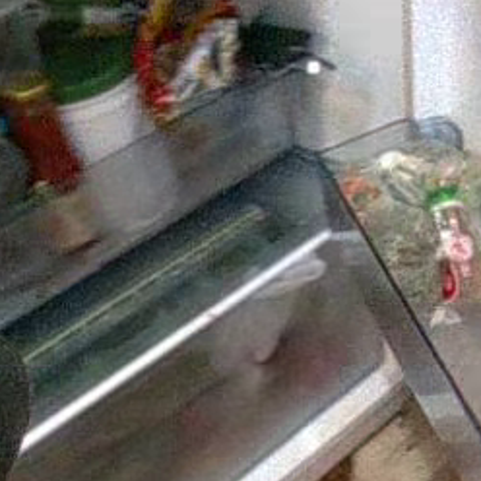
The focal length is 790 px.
* **the green lid at <84, 70> distance from the crisper drawer at <152, 353>:** 24cm
* **the green lid at <84, 70> span across:** 7cm
* **the green lid at <84, 70> camera range:** 66cm
